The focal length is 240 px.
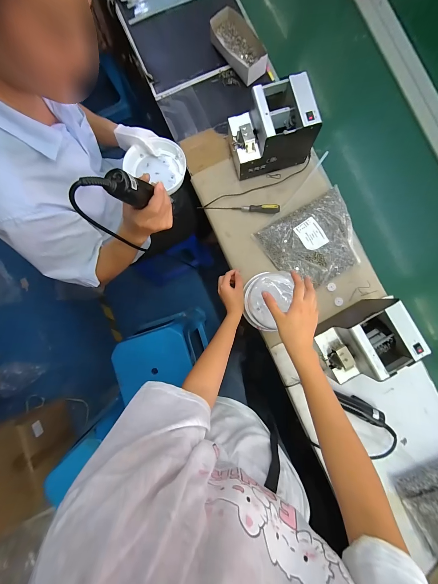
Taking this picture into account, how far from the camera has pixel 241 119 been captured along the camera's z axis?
55.9 cm

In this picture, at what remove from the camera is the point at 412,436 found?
588 mm

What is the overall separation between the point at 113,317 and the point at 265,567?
4.428ft

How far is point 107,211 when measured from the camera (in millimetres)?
647

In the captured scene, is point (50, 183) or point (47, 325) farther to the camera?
point (47, 325)

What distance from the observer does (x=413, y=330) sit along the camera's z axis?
0.468 metres

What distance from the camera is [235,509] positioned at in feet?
0.783

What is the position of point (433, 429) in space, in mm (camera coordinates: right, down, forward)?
(541, 347, 584)

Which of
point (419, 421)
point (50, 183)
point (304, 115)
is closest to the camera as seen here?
point (50, 183)

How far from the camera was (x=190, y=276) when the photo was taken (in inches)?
57.45

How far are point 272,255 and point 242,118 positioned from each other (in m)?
0.331

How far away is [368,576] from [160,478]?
23.5 cm

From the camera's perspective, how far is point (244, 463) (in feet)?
1.344

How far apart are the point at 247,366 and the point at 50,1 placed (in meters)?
1.238

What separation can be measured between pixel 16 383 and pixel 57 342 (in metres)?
0.313

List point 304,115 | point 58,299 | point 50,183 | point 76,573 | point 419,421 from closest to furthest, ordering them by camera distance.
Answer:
point 76,573
point 50,183
point 304,115
point 419,421
point 58,299

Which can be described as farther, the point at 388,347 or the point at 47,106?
the point at 388,347

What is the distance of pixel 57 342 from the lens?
144.7 cm

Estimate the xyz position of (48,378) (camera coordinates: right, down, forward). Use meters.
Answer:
(-1.034, 0.523, 1.446)

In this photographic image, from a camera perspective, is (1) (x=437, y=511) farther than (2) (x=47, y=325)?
No

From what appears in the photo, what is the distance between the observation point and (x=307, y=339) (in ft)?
1.300

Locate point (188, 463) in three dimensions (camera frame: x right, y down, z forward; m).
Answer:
(-0.032, 0.178, 0.243)

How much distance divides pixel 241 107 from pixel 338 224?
42.1 cm
